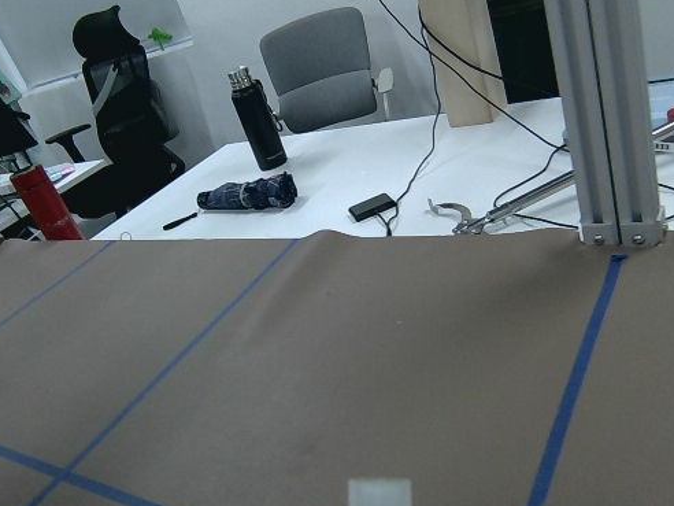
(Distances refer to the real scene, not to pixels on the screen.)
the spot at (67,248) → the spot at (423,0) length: 0.837 m
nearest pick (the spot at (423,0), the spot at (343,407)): the spot at (343,407)
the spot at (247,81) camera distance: 1.349 m
